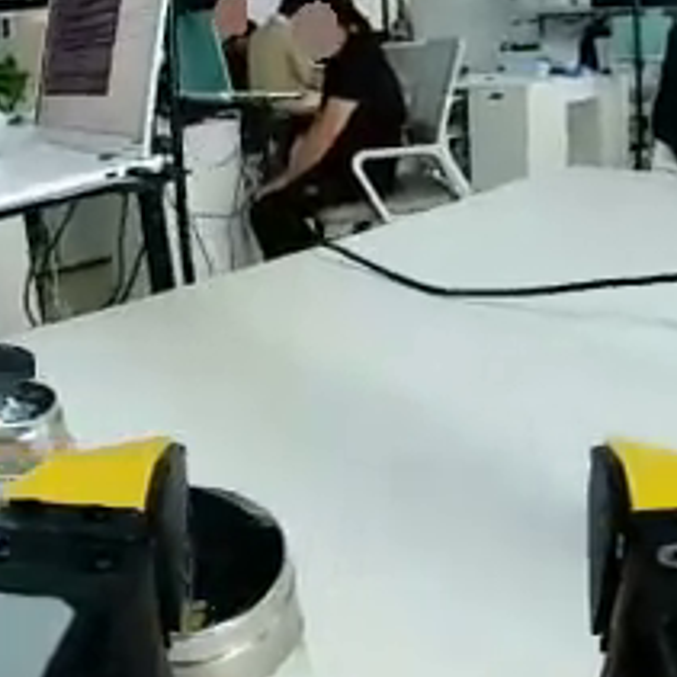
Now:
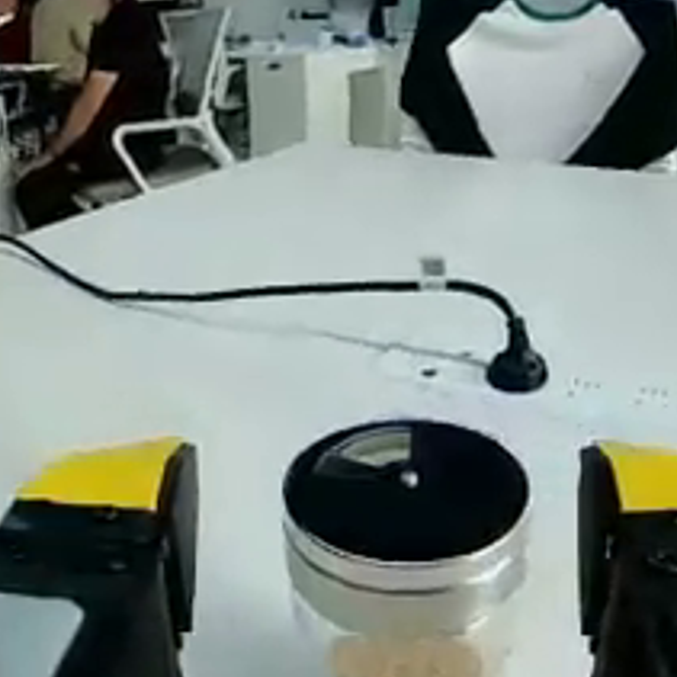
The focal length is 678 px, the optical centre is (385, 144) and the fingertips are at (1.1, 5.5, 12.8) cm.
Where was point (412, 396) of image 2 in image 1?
out of view
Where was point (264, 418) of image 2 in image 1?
[608, 393]
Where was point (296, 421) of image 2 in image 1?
[634, 395]
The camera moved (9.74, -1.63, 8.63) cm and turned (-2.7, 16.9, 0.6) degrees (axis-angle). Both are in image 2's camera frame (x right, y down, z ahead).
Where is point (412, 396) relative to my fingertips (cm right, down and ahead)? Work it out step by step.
In image 1: out of view, so can't triangulate
Depth ~ 37.2 cm
Right of the camera ~ 1.5 cm
Down from the camera ~ 14.5 cm
From the fingertips = (right, down, depth) - fingertips = (1.5, 14.5, 37.2) - (1.1, 5.5, 12.8) = (0.4, 9.0, 24.4) cm
Between the fingers? no
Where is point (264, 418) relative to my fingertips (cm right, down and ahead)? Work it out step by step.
In image 1: (608, 393)
Lens distortion: too large to triangulate
Depth ~ 34.7 cm
Right of the camera ~ -6.6 cm
Down from the camera ~ 15.1 cm
From the fingertips = (right, down, depth) - fingertips = (-6.6, 15.1, 34.7) - (1.1, 5.5, 12.8) = (-7.7, 9.6, 21.9) cm
Between the fingers? no
